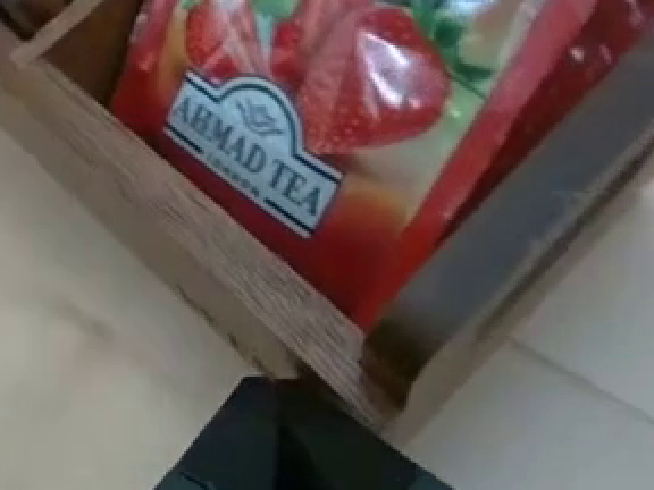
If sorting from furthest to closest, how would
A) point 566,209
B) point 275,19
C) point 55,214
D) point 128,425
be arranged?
point 55,214 → point 128,425 → point 275,19 → point 566,209

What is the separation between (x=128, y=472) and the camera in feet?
0.444

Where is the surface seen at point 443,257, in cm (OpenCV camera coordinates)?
(1.3, 0.2, 9.0)

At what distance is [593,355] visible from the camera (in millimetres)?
143

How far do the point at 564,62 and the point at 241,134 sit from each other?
0.152 feet

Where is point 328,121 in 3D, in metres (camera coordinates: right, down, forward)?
(0.000, -0.018, 0.111)

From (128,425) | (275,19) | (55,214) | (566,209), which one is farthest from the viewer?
(55,214)

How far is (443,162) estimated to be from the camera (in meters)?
0.106

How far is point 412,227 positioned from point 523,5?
32 mm

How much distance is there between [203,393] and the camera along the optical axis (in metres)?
0.141

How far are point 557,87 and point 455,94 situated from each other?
0.013 m

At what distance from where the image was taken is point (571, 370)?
0.142 metres

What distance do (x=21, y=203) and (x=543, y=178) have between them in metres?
0.117

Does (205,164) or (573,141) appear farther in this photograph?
(205,164)

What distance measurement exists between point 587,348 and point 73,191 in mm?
110

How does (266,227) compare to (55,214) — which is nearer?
(266,227)

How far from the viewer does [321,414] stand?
0.091 meters

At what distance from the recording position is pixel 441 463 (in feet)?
0.443

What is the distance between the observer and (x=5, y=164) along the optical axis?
6.51 inches

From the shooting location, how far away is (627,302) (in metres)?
0.147

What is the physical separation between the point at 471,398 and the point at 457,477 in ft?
0.048

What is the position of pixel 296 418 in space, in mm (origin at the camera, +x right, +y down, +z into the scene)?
(-4, 21, 90)

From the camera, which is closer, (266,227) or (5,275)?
(266,227)
